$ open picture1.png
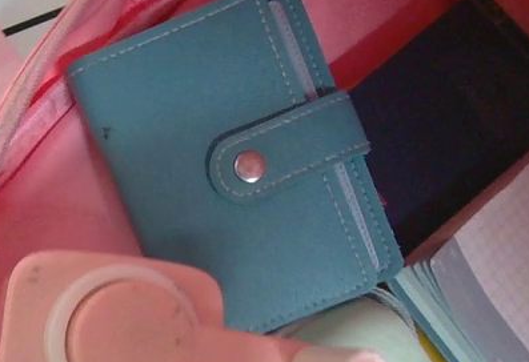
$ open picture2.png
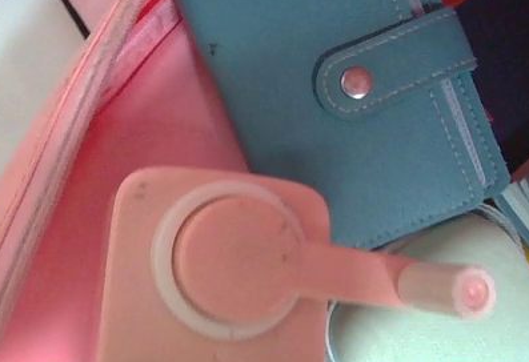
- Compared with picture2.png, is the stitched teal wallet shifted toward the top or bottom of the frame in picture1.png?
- Bottom
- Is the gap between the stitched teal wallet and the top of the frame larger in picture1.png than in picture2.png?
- Yes
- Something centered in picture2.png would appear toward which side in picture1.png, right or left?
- Left
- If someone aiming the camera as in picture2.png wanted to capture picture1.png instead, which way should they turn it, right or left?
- Right
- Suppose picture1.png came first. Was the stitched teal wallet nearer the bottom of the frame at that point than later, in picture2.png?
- Yes
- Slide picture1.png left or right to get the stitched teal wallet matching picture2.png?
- Right
